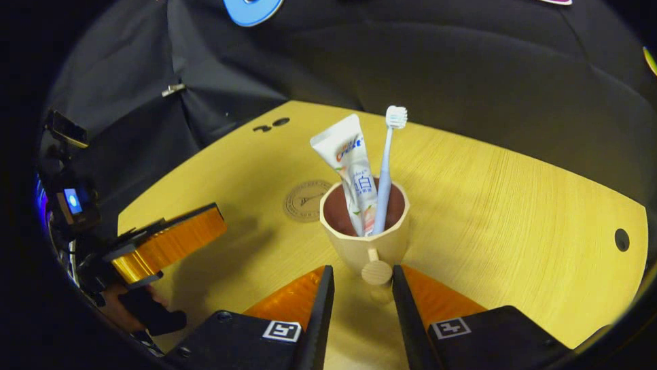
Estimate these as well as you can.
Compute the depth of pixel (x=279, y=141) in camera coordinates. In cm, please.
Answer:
50.2
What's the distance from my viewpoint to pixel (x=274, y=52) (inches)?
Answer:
18.7
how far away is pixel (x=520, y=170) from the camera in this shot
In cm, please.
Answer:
25.4
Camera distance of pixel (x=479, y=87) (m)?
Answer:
0.231
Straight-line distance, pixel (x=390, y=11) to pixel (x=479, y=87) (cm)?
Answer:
18.4
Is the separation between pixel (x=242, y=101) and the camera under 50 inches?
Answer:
yes
